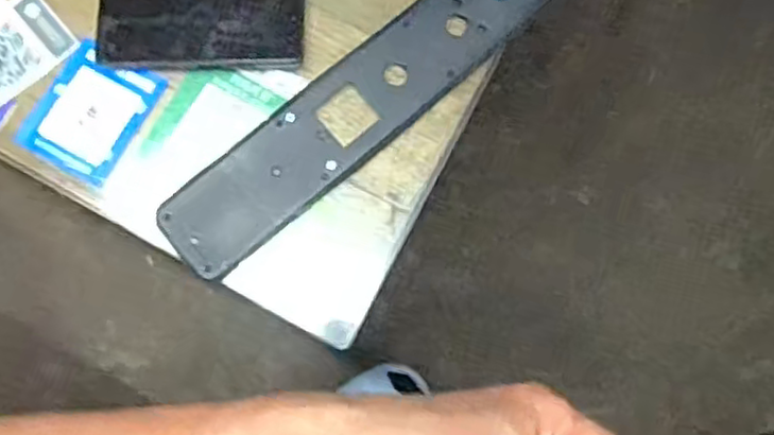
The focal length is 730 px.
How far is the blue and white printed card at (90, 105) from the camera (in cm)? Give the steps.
Edges: (157, 73), (82, 182)
Real size ~ 10.4 cm
Size in pixels = sqrt((157 - 82)**2 + (182 - 73)**2) = 132 px
Distance = focal length * real size / size in pixels = 730 * 10.4 / 132 = 57.5 cm
